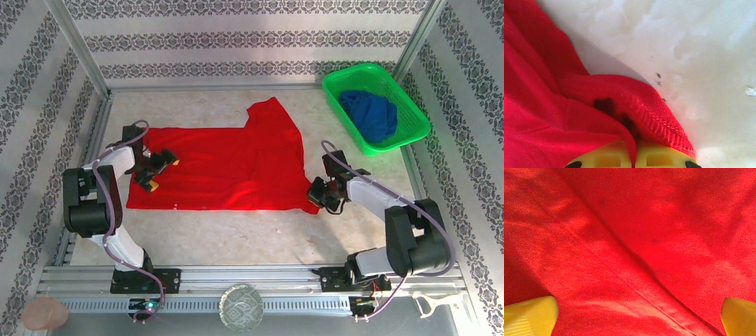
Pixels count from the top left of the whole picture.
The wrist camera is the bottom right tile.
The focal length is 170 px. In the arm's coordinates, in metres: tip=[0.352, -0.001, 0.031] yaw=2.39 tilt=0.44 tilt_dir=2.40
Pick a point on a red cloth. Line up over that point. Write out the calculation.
Red cloth: pixel (643, 235)
Going straight down, the gripper lands at: (626, 286)
Gap right in the image ≈ 0.012 m
Gap up in the image ≈ 0.034 m
Image right, in the arm's axes = (cos(yaw), sin(yaw)) = (cos(2.39), sin(2.39)) = (-0.731, 0.683)
Image up, in the arm's axes = (-sin(yaw), cos(yaw)) = (-0.683, -0.731)
Move = gap right × image right + gap up × image up = 0.012 × (-0.731, 0.683) + 0.034 × (-0.683, -0.731) = (-0.032, -0.017) m
New position = tip + move = (0.352, -0.001) + (-0.032, -0.017) = (0.320, -0.018) m
Length of the move = √((-0.032)² + (-0.017)²) = 0.036 m
Lined up to begin with (within 0.02 m)? 0.036 ≥ 0.02, so no
